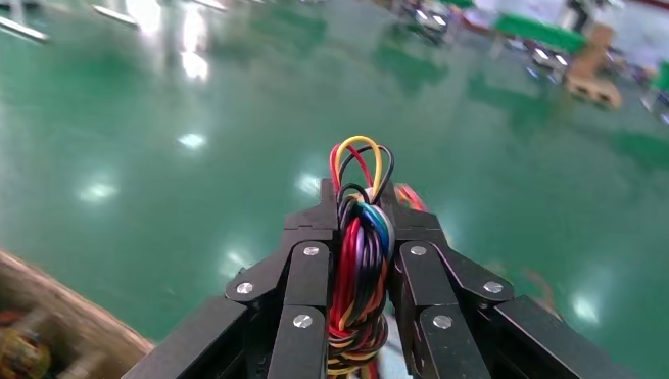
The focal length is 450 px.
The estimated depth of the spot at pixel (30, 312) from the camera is 17.7 inches.
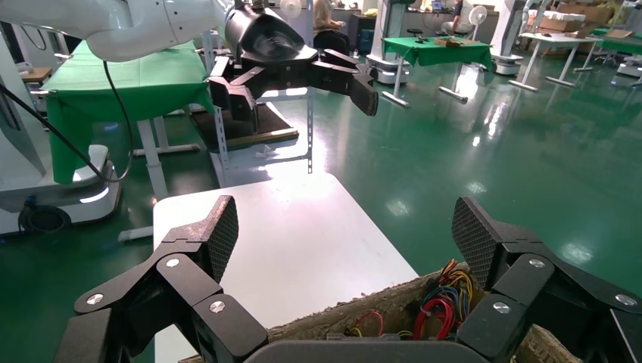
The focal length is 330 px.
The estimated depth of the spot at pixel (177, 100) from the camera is 55.4 inches.
